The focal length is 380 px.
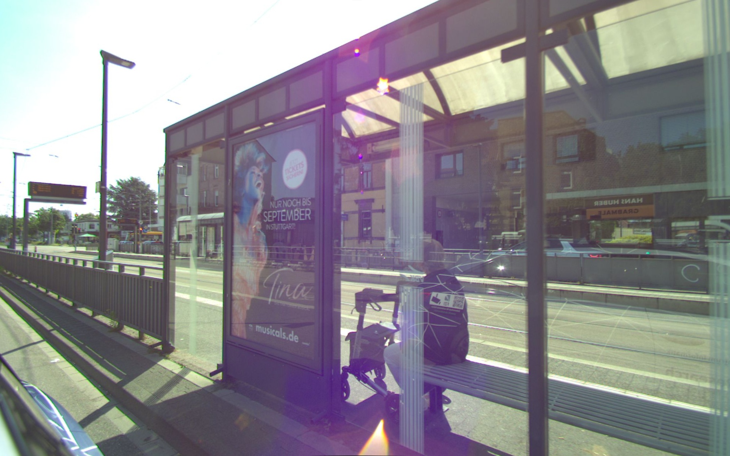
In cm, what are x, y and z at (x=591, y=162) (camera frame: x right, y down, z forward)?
(1204, -323, 1969)

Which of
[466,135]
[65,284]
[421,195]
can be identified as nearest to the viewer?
[421,195]

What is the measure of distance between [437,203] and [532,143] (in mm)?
596

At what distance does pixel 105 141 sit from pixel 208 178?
44.2m

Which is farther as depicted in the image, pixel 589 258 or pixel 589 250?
pixel 589 250

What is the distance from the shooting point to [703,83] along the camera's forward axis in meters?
2.71

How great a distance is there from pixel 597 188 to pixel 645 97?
63.3ft

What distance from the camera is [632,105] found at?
2940 millimetres

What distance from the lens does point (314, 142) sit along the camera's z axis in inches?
108

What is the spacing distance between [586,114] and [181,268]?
23.0 metres

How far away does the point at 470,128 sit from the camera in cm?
391

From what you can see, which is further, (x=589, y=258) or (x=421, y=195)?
(x=589, y=258)

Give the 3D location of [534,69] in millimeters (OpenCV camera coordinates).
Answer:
(809, -705, 1751)

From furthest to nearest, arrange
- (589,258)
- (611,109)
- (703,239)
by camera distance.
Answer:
(703,239) > (589,258) > (611,109)

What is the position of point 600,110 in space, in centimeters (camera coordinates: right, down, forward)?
(198, -93, 311)

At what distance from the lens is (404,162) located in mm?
2268

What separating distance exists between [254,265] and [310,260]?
2798mm

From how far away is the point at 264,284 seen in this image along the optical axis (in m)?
13.8

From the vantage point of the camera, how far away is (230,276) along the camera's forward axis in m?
16.8

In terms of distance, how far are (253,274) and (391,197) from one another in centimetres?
1687

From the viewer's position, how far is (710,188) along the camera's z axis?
54.8ft

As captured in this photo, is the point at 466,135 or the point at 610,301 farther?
the point at 610,301

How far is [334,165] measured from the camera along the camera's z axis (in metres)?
2.62
